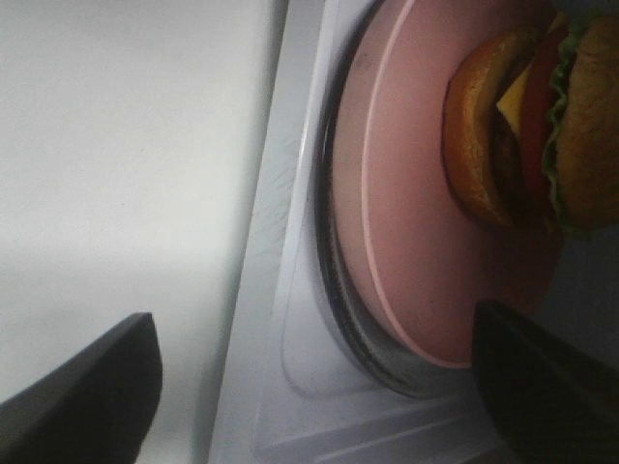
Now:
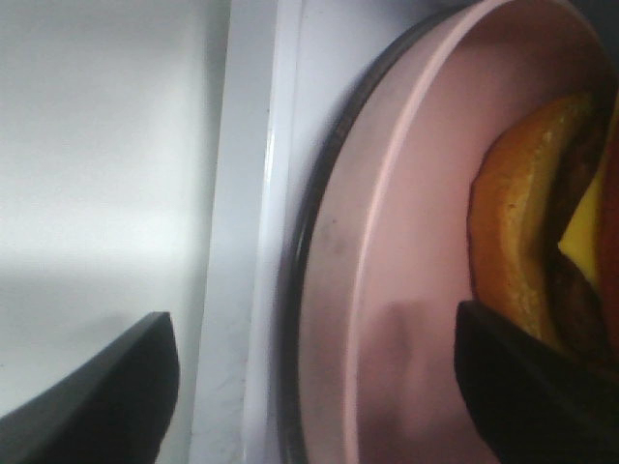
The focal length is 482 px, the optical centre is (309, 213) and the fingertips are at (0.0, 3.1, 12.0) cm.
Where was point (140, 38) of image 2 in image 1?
out of view
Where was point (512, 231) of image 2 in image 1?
[470, 103]
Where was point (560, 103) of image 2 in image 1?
[515, 29]
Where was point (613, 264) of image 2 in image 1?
[530, 116]
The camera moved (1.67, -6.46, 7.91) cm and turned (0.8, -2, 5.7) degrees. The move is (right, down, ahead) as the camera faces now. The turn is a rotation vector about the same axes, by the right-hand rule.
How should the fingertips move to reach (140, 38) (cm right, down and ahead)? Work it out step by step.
In image 1: out of view, so can't triangulate
Depth ≈ 14.8 cm
Right of the camera = (x - centre x) * depth / focal length = (140 - 309) * 14.8 / 482 = -5.2 cm
Down from the camera = (y - centre y) * depth / focal length = (38 - 213) * 14.8 / 482 = -5.4 cm
From the fingertips = (right, down, depth) - fingertips = (-5.2, -5.4, 14.8) - (0.0, 3.1, 12.0) = (-5.2, -8.5, 2.8) cm
Between the fingers? no
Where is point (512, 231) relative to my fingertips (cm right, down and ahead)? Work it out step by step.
In image 1: (470, 103)
Lens distortion: small
Corrected for the turn = (470, 103) rotated by (-0.8, 2, -5.7) degrees = (477, 92)
Parallax in y = 92 - 231 = -139 px
Pixels from centre = 92 - 213 = -121 px
Depth = (focal length * move down - pixels from centre * move ahead) / parallax = (482 * (-6.46) - (-121) * 7.91) / (-139) = (-3113.72 - (-957.11)) / (-139) = -2156.61 / (-139) = 15.5 cm
Right of the camera = (x - centre x) * depth / focal length = (512 - 309) * 15.5 / 482 = 6.5 cm
Down from the camera = (y - centre y) * depth / focal length = (231 - 213) * 15.5 / 482 = 0.6 cm
From the fingertips = (right, down, depth) - fingertips = (6.5, 0.6, 15.5) - (0.0, 3.1, 12.0) = (6.5, -2.5, 3.5) cm
Between the fingers? no
